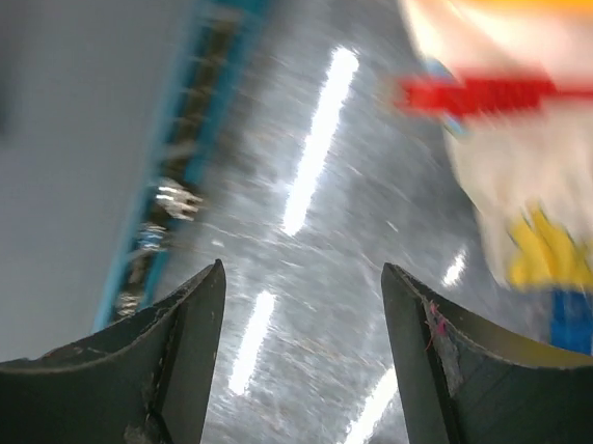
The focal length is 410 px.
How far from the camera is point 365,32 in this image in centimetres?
15.8

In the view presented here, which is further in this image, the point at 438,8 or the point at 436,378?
the point at 438,8

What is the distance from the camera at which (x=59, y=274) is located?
23.7 cm

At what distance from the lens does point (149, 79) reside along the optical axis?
0.16 metres

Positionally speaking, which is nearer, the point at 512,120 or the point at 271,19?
the point at 512,120

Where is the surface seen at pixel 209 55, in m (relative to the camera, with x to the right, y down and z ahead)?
(-0.035, -0.067, 0.162)

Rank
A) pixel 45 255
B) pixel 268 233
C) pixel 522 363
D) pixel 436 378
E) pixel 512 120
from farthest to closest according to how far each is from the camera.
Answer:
pixel 45 255 → pixel 268 233 → pixel 512 120 → pixel 436 378 → pixel 522 363

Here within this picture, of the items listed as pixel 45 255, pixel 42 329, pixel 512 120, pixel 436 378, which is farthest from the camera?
pixel 42 329

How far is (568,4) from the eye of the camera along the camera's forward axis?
0.10 meters

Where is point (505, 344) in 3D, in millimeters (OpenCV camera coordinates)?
(39, 23, 75)

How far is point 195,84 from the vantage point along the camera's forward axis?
168 mm

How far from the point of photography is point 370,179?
0.18m

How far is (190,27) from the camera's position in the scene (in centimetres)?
14.3

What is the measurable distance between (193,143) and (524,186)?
0.474 ft

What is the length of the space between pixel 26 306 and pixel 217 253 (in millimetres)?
140

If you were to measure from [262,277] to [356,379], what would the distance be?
0.08m

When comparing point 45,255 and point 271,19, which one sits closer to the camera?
point 271,19

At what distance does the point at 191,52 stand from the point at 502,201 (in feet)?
0.40

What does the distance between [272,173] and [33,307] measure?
188 millimetres

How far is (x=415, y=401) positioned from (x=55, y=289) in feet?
0.73

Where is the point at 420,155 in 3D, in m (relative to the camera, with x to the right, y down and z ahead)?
(0.051, -0.027, 0.164)

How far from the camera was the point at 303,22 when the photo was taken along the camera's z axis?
16.7 centimetres

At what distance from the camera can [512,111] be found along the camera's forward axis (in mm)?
104
